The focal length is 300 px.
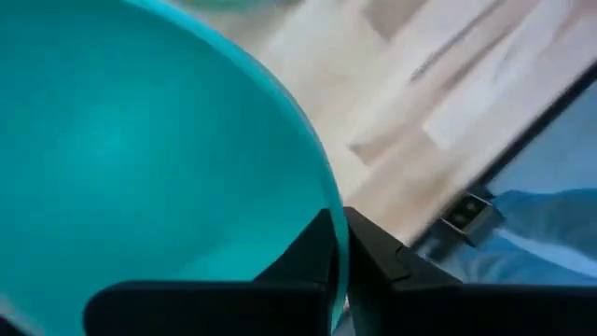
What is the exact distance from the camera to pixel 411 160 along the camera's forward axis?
1.054 feet

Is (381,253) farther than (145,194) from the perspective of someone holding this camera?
No

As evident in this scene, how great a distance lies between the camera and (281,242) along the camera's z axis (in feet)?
0.42

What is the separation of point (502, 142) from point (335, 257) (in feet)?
1.09

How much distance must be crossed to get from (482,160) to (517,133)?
4.8cm

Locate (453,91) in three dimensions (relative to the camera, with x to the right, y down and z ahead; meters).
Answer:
(0.159, -0.083, 0.313)

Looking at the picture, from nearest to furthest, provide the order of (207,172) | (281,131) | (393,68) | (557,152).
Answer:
(281,131) → (207,172) → (393,68) → (557,152)

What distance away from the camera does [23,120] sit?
0.12m

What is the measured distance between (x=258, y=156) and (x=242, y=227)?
36mm

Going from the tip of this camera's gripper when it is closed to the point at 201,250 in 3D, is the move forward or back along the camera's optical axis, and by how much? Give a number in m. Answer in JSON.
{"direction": "forward", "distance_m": 0.033}

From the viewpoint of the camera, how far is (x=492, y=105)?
0.32 meters

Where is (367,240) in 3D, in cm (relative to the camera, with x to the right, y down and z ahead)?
(1.7, 1.8, 7.7)

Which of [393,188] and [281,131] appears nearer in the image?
[281,131]

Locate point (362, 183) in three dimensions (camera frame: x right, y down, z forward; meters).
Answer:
(0.065, 0.013, 0.319)

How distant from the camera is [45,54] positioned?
0.349 ft

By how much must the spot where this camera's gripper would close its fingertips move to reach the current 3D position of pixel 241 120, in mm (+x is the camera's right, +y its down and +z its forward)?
(-32, -38, 2)

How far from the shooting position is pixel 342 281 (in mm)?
86

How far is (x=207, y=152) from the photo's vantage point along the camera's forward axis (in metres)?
0.12

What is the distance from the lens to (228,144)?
120 mm

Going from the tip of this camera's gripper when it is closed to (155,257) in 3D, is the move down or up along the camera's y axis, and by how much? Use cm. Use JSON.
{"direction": "down", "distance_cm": 2.2}

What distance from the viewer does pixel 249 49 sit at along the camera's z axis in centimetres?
27.9

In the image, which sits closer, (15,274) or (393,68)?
(15,274)

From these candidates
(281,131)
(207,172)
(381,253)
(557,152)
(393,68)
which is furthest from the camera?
(557,152)

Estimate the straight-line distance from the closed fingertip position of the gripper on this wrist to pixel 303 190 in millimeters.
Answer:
15

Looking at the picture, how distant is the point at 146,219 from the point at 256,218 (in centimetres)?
5.4

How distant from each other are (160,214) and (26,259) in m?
0.06

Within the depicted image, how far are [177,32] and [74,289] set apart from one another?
12.4cm
